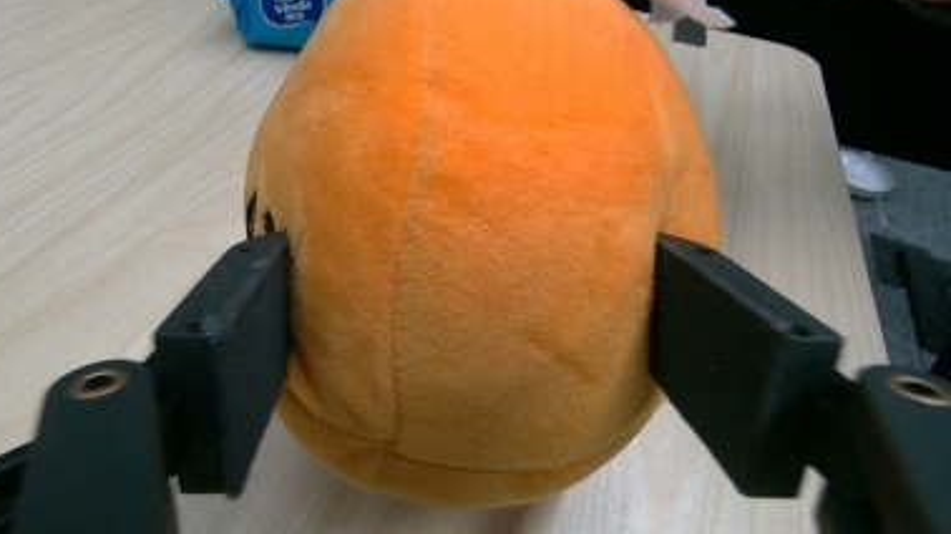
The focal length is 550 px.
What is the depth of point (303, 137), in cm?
8.7
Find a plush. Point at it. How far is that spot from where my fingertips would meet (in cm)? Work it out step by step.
Where the fingertips would meet: pixel (464, 268), depth ~ 11.4 cm
Plush: pixel (476, 182), depth ~ 7.6 cm
Ahead = object depth - fingertip depth = 7.6 - 11.4 = -3.8 cm
Right of the fingertips ~ -0.1 cm
Down from the fingertips ~ -1.4 cm
Total distance = sqrt(ahead**2 + right**2 + down**2) = sqrt((-3.8)**2 + (-0.1)**2 + (-1.4)**2) = 4.1 cm
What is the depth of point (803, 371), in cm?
6.5
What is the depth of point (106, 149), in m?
0.240
